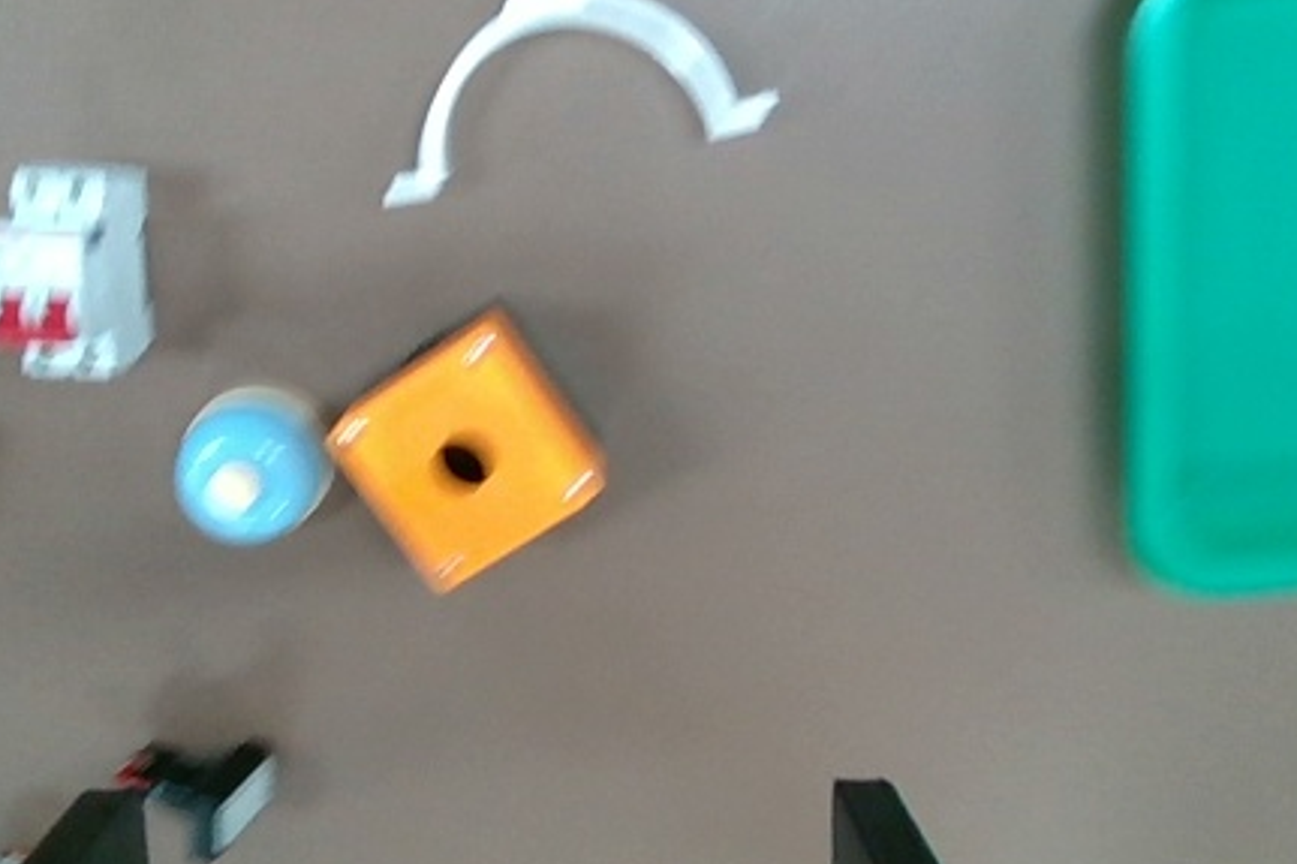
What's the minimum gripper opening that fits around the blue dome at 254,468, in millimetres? around 61 mm
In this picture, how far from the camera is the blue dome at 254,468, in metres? around 0.466 m
